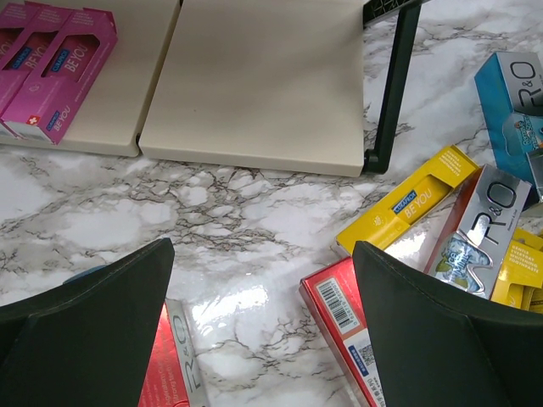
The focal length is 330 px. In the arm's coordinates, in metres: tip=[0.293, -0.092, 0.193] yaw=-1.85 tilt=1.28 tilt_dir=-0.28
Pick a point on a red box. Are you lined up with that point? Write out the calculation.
Red box: at (328, 292)
Going straight down, the gripper lands at: (264, 301)
Offset right in the image ≈ 0.054 m
Offset up in the image ≈ 0.003 m
Image right, in the arm's axes = (cos(yaw), sin(yaw)) = (cos(-1.85), sin(-1.85)) = (-0.276, -0.961)
Image up, in the arm's axes = (-sin(yaw), cos(yaw)) = (0.961, -0.276)
Move = offset right × image right + offset up × image up = 0.054 × (-0.276, -0.961) + 0.003 × (0.961, -0.276) = (-0.012, -0.053) m
Target = tip + move = (0.293, -0.092) + (-0.012, -0.053) = (0.281, -0.145) m
Length of the move = √((-0.012)² + (-0.053)²) = 0.054 m
Lined up (within 0.02 m)? 0.054 ≥ 0.02, so no
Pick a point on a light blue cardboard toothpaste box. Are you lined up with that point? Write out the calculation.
Light blue cardboard toothpaste box: at (510, 78)
Going straight down, the gripper lands at: (264, 301)
Offset right in the image ≈ 0.267 m
Offset up in the image ≈ 0.229 m
Image right, in the arm's axes = (cos(yaw), sin(yaw)) = (cos(-1.85), sin(-1.85)) = (-0.276, -0.961)
Image up, in the arm's axes = (-sin(yaw), cos(yaw)) = (0.961, -0.276)
Move = offset right × image right + offset up × image up = 0.267 × (-0.276, -0.961) + 0.229 × (0.961, -0.276) = (0.146, -0.320) m
Target = tip + move = (0.293, -0.092) + (0.146, -0.320) = (0.439, -0.412) m
Length of the move = √(0.146² + (-0.320)²) = 0.352 m
Lined up (within 0.02 m)? 0.352 ≥ 0.02, so no
